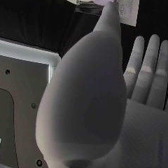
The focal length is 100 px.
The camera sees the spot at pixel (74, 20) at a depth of 118 cm.
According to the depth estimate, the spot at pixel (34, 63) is 142 cm from the camera.
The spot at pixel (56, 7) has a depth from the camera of 107 cm.
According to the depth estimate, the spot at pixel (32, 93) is 129 cm from the camera.
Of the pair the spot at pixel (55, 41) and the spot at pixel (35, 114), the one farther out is the spot at pixel (55, 41).
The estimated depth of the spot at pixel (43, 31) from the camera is 132 cm.
